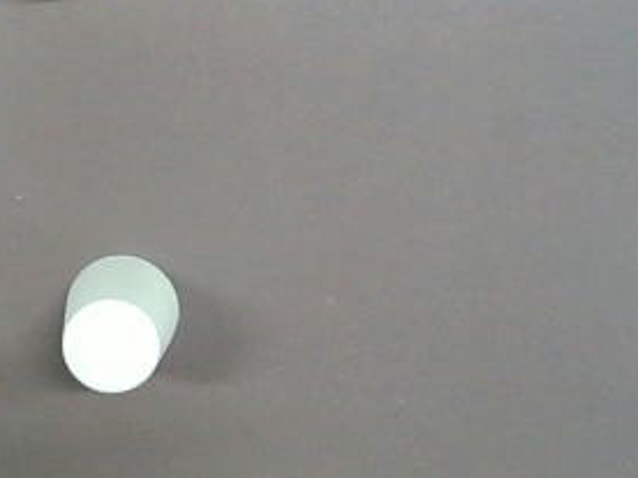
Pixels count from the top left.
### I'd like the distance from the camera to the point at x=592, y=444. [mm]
643

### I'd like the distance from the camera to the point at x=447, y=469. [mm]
633

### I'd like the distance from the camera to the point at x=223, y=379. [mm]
602

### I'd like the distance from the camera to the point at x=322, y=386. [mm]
611

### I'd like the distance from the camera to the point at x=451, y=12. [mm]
581

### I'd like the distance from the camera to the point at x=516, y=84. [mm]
594

